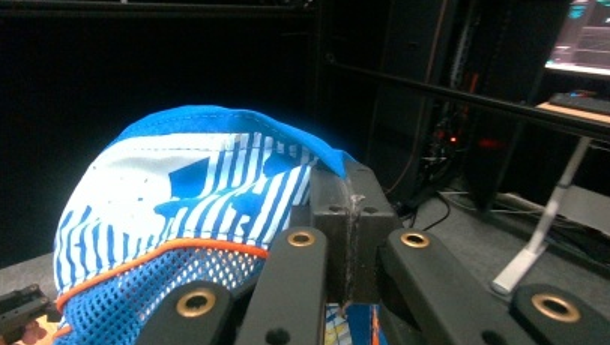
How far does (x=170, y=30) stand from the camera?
1.105 meters

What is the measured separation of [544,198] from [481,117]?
21.95 inches

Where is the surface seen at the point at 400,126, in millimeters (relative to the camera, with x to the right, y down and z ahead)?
(423, -203, 1445)

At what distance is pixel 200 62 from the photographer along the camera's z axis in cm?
121.8

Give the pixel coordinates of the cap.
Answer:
(191, 212)

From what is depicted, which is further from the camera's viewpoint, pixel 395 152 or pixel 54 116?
pixel 395 152

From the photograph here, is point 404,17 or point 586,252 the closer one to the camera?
point 404,17

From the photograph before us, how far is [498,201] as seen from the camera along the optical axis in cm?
193.4

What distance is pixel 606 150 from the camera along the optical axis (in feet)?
4.539

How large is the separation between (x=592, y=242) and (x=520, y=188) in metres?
0.403

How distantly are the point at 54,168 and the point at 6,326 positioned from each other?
0.948m

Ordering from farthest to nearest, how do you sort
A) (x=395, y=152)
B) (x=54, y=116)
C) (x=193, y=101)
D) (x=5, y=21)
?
(x=395, y=152)
(x=193, y=101)
(x=54, y=116)
(x=5, y=21)

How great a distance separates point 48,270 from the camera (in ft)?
3.768

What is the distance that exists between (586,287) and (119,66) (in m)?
2.030

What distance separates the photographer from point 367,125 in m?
1.435

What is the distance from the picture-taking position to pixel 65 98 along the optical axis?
3.341ft

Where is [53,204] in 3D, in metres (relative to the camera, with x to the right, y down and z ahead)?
(-0.883, 0.114, 1.135)

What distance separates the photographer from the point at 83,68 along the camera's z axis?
1009 millimetres
